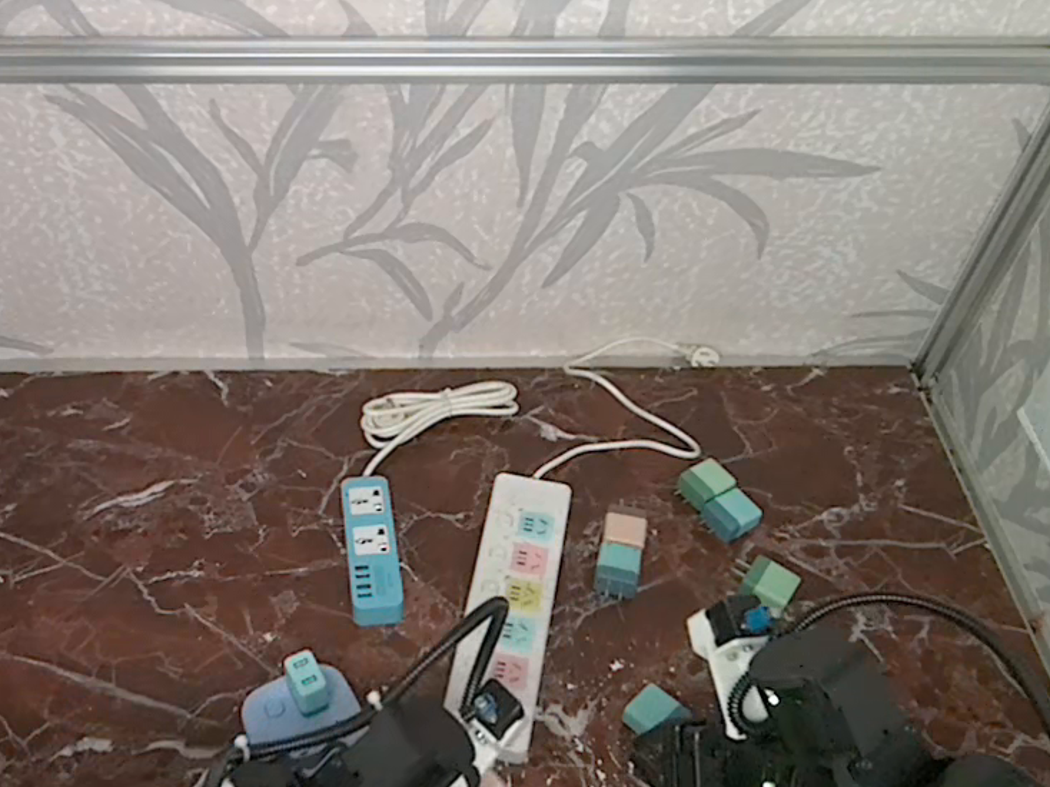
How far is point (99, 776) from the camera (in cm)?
93.3
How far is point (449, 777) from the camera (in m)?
0.660
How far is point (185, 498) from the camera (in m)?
1.134
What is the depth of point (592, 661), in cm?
100.1
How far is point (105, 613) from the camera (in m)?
1.038
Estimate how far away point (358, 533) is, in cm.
106.1
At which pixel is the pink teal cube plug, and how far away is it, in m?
(618, 568), 1.046 m
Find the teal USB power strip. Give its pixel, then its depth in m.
(368, 504), 1.089 m
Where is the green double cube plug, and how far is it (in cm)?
(728, 514), 108.2 cm
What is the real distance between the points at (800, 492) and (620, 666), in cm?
30.7
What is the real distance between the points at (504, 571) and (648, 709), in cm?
18.6
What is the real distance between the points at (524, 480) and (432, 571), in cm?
14.4
